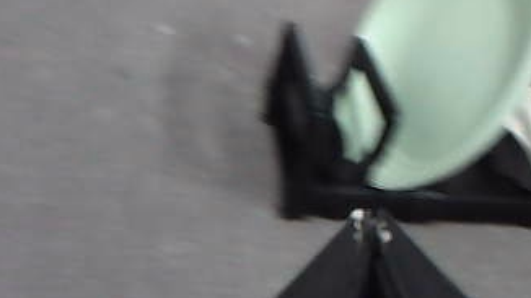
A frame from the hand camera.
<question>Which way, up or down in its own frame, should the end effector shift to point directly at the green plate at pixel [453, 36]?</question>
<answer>Down.</answer>
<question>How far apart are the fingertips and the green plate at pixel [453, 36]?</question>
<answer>15.2 in.</answer>
